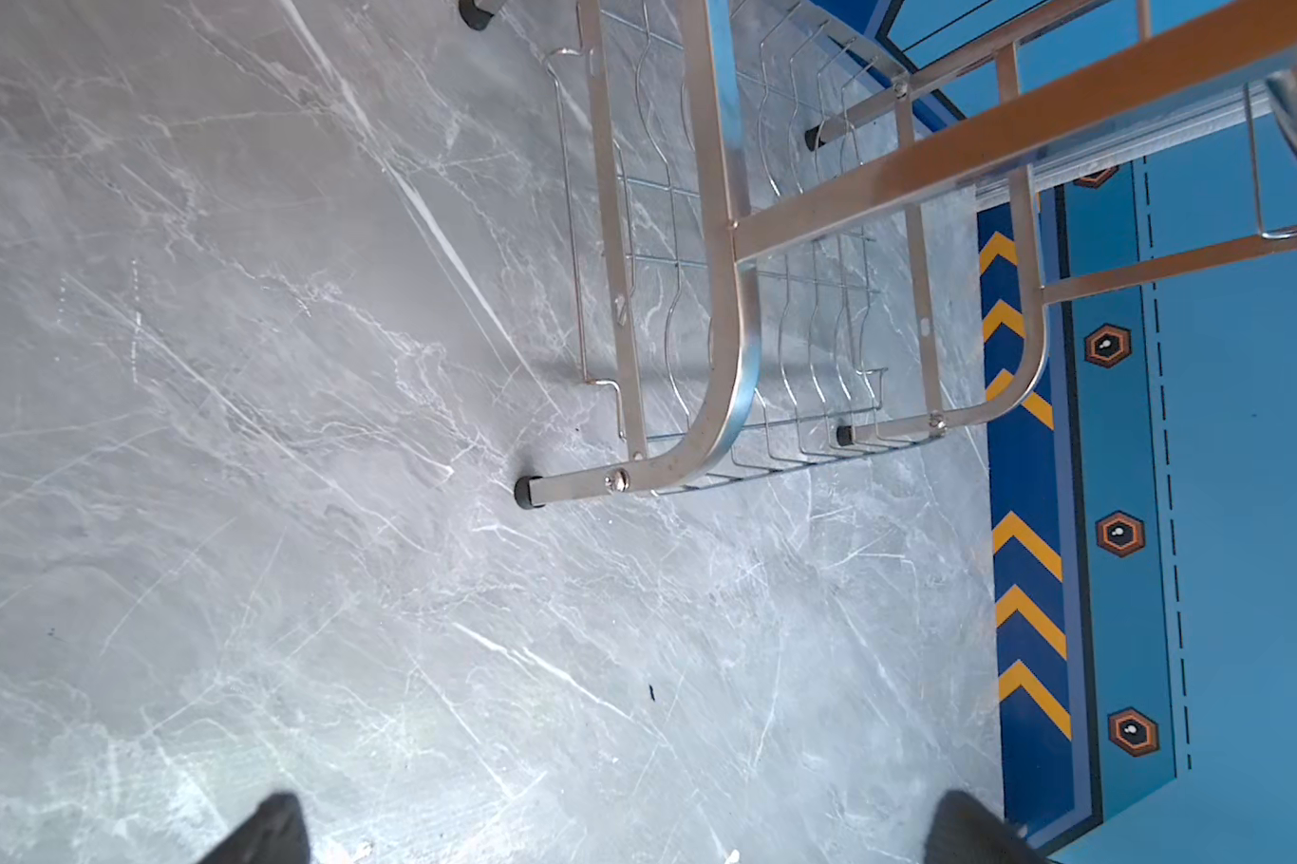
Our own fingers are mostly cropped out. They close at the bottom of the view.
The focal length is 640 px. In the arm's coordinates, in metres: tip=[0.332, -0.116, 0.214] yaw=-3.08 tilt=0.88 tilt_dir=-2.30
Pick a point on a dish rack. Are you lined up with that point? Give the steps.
Dish rack: at (788, 205)
Spot straight below the gripper: (273, 657)
Error right in the image: about 0.092 m
Error up in the image: about 0.133 m
Image right, in the arm's axes = (cos(yaw), sin(yaw)) = (cos(-3.08), sin(-3.08)) = (-0.998, -0.062)
Image up, in the arm's axes = (-sin(yaw), cos(yaw)) = (0.062, -0.998)
Move = error right * image right + error up * image up = 0.092 * (-0.998, -0.062) + 0.133 * (0.062, -0.998) = (-0.084, -0.138) m
Target = tip + move = (0.332, -0.116) + (-0.084, -0.138) = (0.248, -0.254) m
Length of the move = sqrt((-0.084)^2 + (-0.138)^2) = 0.162 m
Lined up (within 0.02 m)? 0.162 >= 0.02, so no
